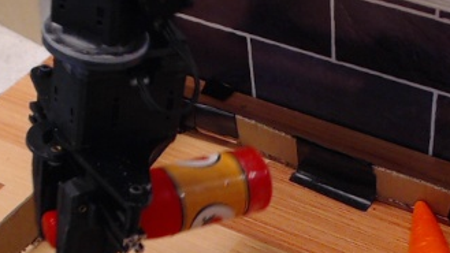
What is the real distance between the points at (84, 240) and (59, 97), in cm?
6.1
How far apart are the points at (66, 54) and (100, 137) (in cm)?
4.1
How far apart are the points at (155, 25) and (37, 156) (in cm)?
9.2
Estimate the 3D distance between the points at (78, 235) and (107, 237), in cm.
2.3
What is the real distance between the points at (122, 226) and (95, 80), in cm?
5.9
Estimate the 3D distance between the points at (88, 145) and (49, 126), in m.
0.041
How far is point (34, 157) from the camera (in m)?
0.370
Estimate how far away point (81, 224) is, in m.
0.347
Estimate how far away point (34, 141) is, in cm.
36.5
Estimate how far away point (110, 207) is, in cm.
34.2
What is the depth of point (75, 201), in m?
0.339
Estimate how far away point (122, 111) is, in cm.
33.5
